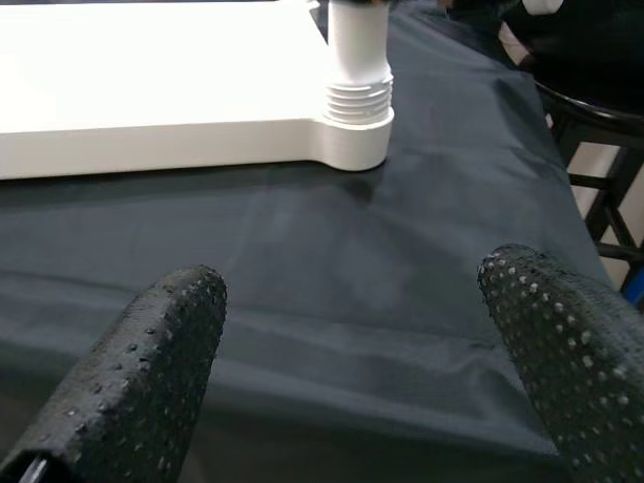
How distant is pixel (448, 134) from pixel (58, 331)?
A: 0.587 m
B: 0.321 m

B

Which of these two is further from the camera: pixel (481, 361), pixel (215, 242)?
A: pixel (215, 242)
B: pixel (481, 361)

A

Please tell me whether pixel (43, 227) or pixel (578, 443) is farther from the camera.
A: pixel (578, 443)
B: pixel (43, 227)

B

Pick the farther one: pixel (318, 443) or pixel (448, 134).
A: pixel (318, 443)
B: pixel (448, 134)

B

what depth is pixel (58, 331) at
A: 0.231 m
B: 0.502 m
C: 0.107 m
D: 0.049 m

A

